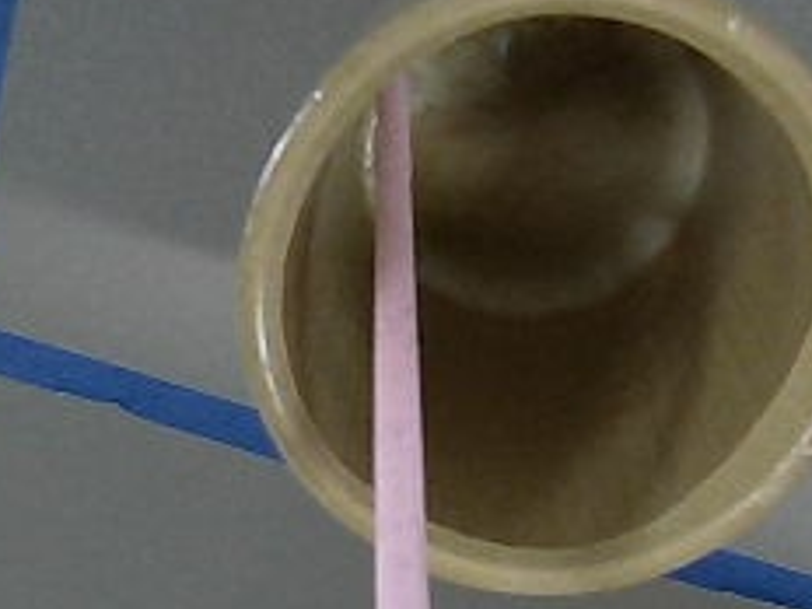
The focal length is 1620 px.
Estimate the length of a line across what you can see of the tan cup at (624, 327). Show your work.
Physical size ≈ 8.0 cm
Edge pixels: (312, 93), (808, 465)
Size in the image = sqrt((808 - 312)^2 + (465 - 93)^2) = 620 px
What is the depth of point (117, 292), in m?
0.345
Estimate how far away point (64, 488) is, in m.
0.363
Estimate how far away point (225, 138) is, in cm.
33.0
